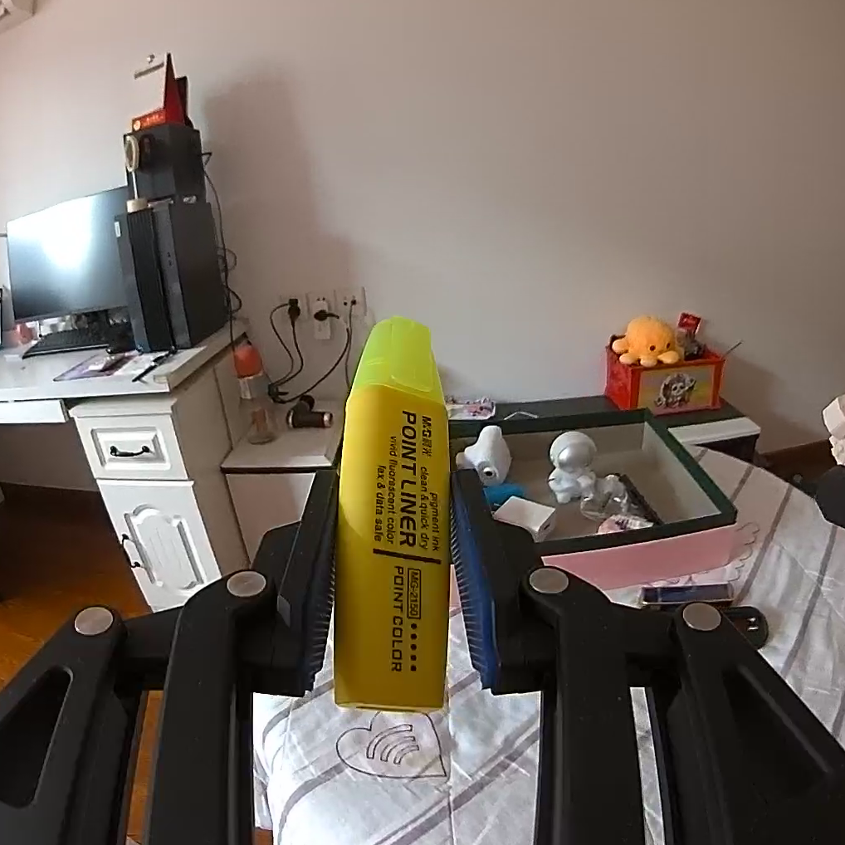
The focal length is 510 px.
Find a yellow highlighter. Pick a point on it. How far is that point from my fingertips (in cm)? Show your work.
Where the fingertips would meet: pixel (388, 486), depth ≈ 13.1 cm
Yellow highlighter: pixel (391, 581), depth ≈ 9.4 cm
Forward = object depth − fingertip depth = 9.4 − 13.1 = -3.7 cm
Right of the fingertips ≈ 0.1 cm
Down from the fingertips ≈ 1.0 cm
Total distance = √(forward² + right² + down²) = √((-3.7)² + 0.1² + 1.0²) = 3.8 cm
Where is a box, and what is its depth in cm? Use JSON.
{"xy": [695, 535], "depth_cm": 33.9}
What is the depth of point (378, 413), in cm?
11.6
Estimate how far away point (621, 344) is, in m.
1.326
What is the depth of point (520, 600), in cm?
7.7
